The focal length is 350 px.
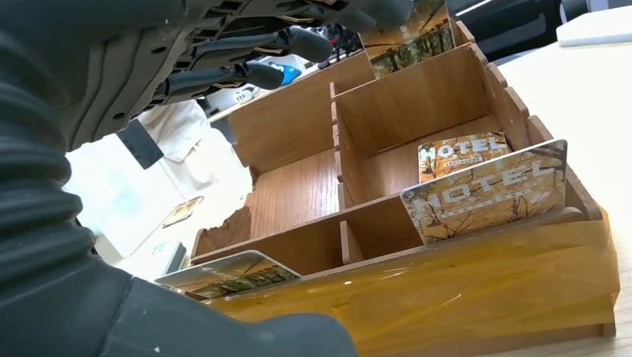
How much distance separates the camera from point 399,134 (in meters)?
0.234

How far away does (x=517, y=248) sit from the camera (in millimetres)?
124

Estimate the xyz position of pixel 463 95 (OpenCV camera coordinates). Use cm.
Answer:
(9.3, -5.2, 21.5)

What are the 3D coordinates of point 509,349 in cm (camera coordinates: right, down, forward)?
(8.6, 7.6, 15.0)

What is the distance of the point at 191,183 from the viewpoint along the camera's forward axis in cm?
104.4

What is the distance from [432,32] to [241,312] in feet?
0.608

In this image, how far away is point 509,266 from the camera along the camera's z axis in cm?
12.7

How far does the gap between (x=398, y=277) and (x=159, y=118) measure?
1.059m

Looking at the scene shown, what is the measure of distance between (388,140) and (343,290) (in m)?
0.124

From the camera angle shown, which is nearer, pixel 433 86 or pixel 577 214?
pixel 577 214

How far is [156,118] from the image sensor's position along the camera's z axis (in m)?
1.043

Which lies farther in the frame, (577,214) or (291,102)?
(291,102)

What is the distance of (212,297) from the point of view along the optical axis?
0.555 feet

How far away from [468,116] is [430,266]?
126mm

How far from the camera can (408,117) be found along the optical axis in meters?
0.227

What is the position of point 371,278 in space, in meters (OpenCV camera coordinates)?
(0.023, 0.041, 0.141)

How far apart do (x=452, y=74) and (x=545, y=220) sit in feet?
0.398

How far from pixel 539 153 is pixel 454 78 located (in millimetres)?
126

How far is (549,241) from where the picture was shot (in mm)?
120

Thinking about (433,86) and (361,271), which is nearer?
(361,271)

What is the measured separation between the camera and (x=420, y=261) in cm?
13.3
